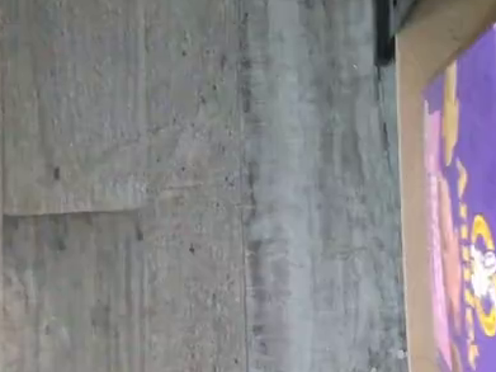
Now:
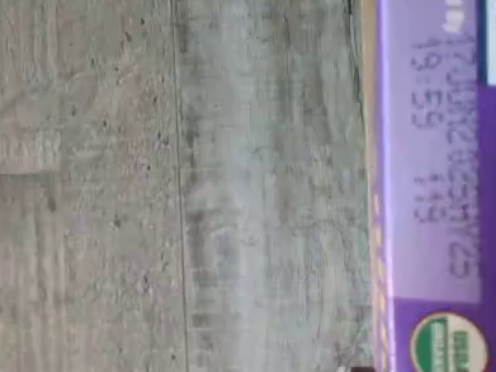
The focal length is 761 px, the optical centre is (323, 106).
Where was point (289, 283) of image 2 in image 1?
[331, 300]
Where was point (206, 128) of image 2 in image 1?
[264, 173]
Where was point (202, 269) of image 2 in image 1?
[260, 288]
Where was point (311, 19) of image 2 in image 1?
[348, 85]
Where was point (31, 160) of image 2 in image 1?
[123, 199]
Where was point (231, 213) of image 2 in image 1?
[284, 242]
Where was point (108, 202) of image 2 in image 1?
[185, 233]
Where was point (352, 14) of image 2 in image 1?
[381, 81]
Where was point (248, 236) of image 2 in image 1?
[297, 261]
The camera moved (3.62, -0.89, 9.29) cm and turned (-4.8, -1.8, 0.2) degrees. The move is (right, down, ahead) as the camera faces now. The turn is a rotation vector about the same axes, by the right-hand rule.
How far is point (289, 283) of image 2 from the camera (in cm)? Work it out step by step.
In image 1: (331, 300)
Lens distortion: small
Without the rotation = (331, 300) rotated by (4.8, 1.8, -0.2) degrees = (355, 233)
Shift in x = 355 - 289 = 66 px
Pixels from centre = 355 - 323 = 32 px
Depth = (focal length * move right - pixels from centre * move ahead) / shift = (761 * 3.62 - 32 * 9.29) / 66 = (2754.82 - 297.28) / 66 = 2457.54 / 66 = 37.2 cm
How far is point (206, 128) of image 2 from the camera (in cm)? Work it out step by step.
In image 1: (264, 173)
Lens distortion: small
Without the rotation = (264, 173) rotated by (4.8, 1.8, -0.2) degrees = (288, 109)
Shift in x = 288 - 206 = 82 px
Pixels from centre = 288 - 323 = -35 px
Depth = (focal length * move right - pixels from centre * move ahead) / shift = (761 * 3.62 - (-35) * 9.29) / 82 = (2754.82 - (-325.15)) / 82 = 3079.97 / 82 = 37.6 cm
